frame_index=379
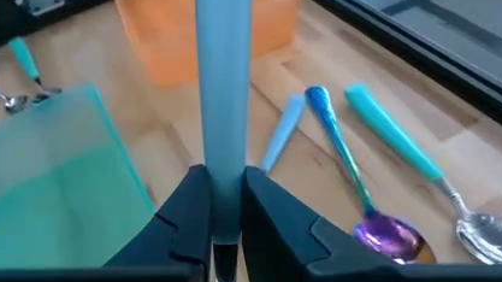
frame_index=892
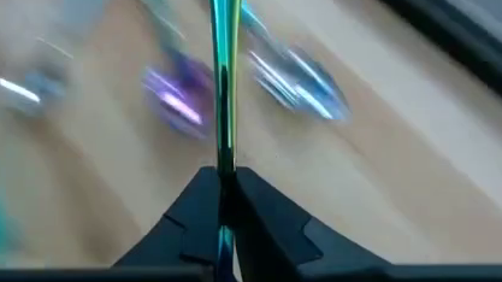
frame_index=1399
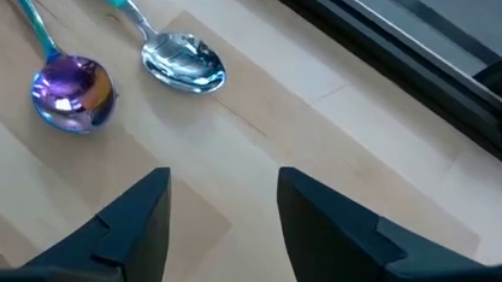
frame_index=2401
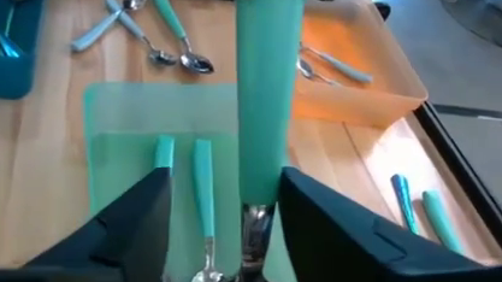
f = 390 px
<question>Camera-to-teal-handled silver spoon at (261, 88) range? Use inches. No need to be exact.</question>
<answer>Roughly 4 inches.</answer>
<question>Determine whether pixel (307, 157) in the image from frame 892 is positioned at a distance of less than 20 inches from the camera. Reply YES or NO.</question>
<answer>YES.</answer>
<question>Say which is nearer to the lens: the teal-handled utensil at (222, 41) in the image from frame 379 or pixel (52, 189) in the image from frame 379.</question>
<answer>The teal-handled utensil at (222, 41) in the image from frame 379, I think.</answer>
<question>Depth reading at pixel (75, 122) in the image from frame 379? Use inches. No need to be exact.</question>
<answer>About 14 inches from the camera.</answer>
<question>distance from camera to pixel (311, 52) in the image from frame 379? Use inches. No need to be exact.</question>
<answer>Close to 17 inches.</answer>
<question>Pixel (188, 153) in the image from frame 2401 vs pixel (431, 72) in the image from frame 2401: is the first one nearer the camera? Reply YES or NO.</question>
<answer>YES.</answer>
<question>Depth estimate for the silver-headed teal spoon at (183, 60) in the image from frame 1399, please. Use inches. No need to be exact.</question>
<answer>Close to 9 inches.</answer>
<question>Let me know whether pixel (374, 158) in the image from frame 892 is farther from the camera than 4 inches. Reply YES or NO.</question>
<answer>YES.</answer>
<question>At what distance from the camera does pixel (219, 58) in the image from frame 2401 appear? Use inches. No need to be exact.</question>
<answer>About 21 inches.</answer>
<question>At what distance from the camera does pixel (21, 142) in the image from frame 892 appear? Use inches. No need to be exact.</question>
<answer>It's roughly 9 inches from the lens.</answer>
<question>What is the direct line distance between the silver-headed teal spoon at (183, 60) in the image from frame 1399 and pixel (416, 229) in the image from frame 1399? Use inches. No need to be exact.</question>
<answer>About 6 inches.</answer>
